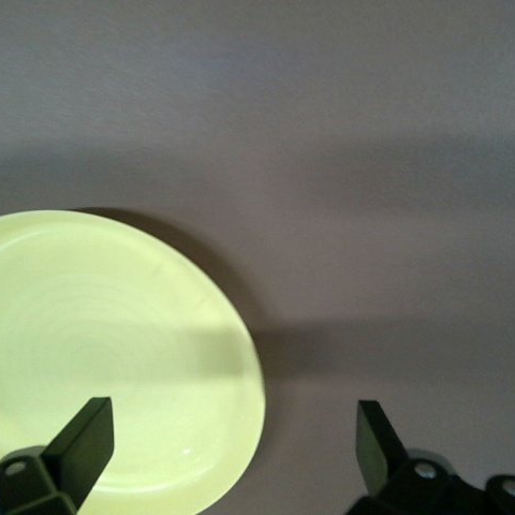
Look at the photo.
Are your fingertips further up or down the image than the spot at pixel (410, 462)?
Up

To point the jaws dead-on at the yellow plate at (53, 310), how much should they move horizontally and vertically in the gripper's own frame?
Left by 9.5 cm, up by 2.9 cm

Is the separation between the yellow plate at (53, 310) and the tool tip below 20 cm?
Yep

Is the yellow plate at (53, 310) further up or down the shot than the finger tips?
Up

